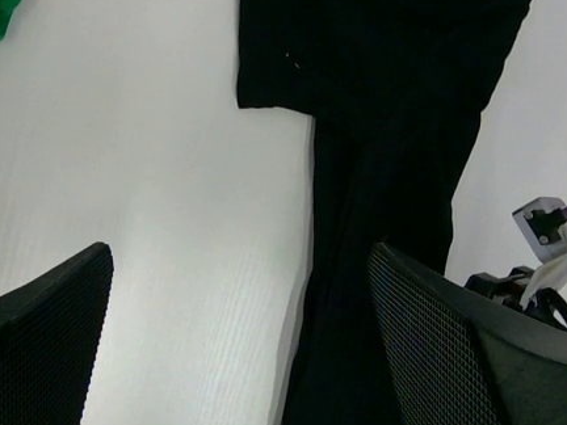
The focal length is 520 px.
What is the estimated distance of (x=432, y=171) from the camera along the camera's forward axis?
479mm

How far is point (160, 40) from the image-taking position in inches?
14.79

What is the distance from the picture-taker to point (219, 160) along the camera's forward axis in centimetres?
39.8

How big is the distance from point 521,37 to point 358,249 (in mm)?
305

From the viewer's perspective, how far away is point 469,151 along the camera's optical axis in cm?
50.2

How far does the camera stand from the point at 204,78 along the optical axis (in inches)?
15.42

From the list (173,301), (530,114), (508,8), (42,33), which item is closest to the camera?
(42,33)

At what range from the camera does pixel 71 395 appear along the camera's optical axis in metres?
0.12

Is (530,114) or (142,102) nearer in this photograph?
(142,102)

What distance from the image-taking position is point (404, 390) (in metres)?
0.13

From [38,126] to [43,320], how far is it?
0.912 ft

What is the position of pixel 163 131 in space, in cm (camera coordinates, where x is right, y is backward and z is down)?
(-9.0, -37.8, -6.0)

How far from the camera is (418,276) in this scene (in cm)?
12.2

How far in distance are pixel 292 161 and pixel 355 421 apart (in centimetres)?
22.6

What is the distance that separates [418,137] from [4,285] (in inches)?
13.92

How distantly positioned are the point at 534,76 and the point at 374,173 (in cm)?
24.8

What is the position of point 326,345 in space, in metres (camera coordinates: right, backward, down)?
(0.035, -0.432, 0.110)

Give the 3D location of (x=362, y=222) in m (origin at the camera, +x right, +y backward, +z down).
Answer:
(0.067, -0.447, 0.008)

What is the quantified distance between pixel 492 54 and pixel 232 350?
0.36 meters

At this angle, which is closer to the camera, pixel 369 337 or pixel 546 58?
pixel 369 337

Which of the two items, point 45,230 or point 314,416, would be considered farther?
point 314,416

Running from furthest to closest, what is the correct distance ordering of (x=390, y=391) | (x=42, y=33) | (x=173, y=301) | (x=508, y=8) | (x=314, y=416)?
(x=508, y=8), (x=390, y=391), (x=314, y=416), (x=173, y=301), (x=42, y=33)

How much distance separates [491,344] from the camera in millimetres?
85
